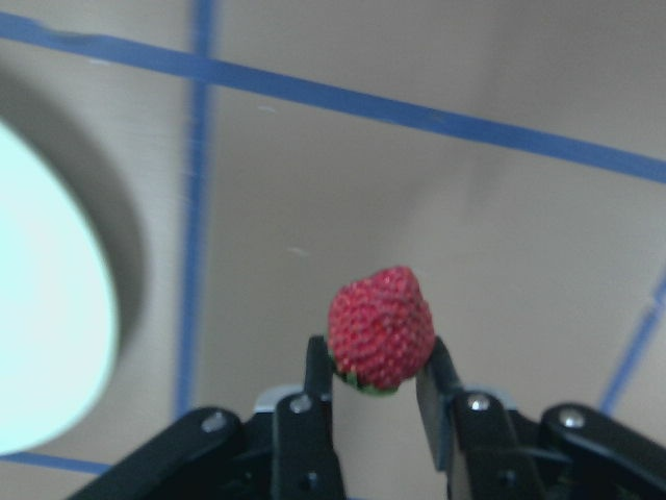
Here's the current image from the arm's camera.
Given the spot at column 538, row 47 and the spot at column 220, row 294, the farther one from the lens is the spot at column 220, row 294.
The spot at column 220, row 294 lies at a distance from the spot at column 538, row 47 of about 179 millimetres.
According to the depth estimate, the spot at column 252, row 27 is 190 millimetres from the camera.
